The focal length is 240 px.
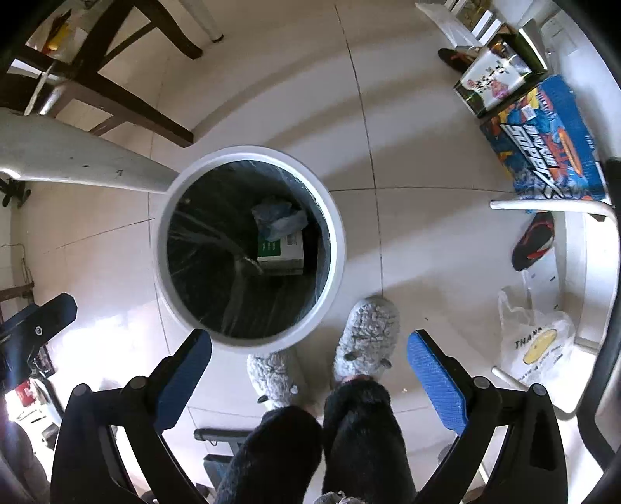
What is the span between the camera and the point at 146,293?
576 mm

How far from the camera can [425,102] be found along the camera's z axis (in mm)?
464

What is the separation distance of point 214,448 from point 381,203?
929 mm

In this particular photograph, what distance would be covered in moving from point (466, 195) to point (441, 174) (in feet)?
0.277

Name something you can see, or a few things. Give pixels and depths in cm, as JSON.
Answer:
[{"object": "white bin", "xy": [248, 249], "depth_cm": 43.8}, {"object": "green-white box", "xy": [280, 250], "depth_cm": 38.7}]

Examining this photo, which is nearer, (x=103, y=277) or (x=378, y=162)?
(x=378, y=162)

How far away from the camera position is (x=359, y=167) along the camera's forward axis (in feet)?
1.639

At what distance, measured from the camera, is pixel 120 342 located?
23.99 inches

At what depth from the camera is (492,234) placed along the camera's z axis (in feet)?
1.582

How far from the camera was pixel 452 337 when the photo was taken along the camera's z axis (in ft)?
1.691

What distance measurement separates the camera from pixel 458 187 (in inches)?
18.96

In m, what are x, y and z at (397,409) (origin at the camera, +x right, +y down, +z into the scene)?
(0.245, 0.411, 0.545)

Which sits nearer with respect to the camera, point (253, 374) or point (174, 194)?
point (174, 194)

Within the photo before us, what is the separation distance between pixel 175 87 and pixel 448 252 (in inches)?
36.19

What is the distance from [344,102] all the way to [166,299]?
1.830ft

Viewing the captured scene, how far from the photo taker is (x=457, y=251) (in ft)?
1.628

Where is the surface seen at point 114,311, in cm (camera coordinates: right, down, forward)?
(-66.1, 16.5, 59.9)

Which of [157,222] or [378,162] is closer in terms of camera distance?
[157,222]
